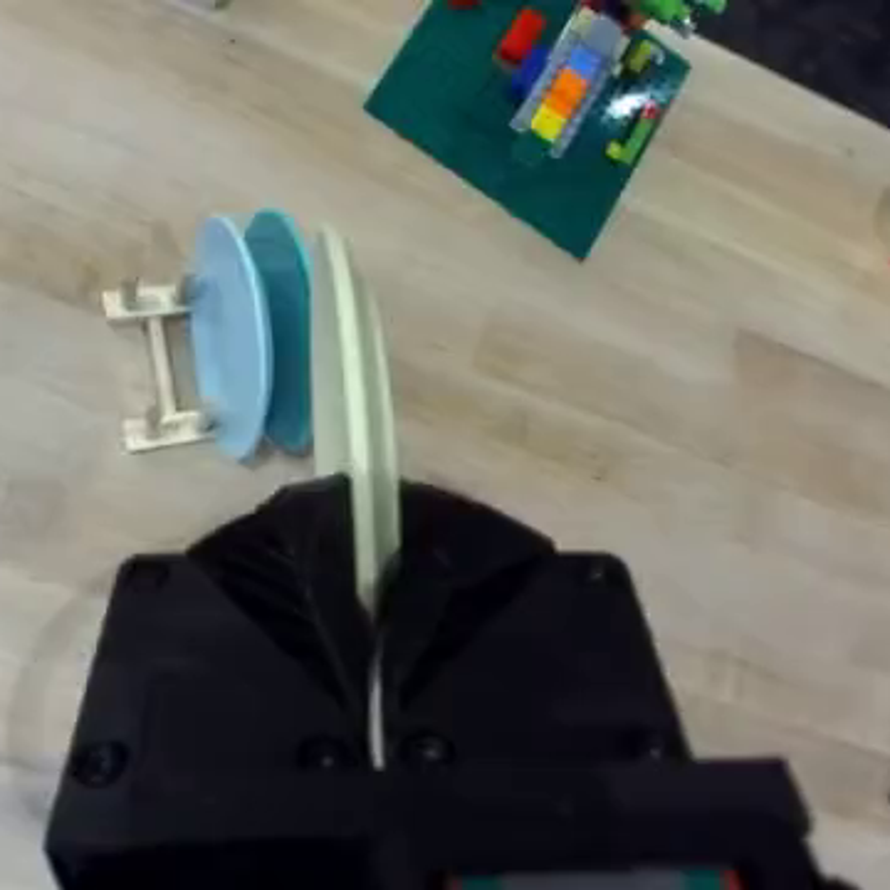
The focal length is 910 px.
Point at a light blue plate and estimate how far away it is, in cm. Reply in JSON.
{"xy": [231, 330], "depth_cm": 41.3}
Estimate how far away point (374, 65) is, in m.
0.533
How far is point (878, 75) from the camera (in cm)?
176.3
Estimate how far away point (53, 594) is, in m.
0.452
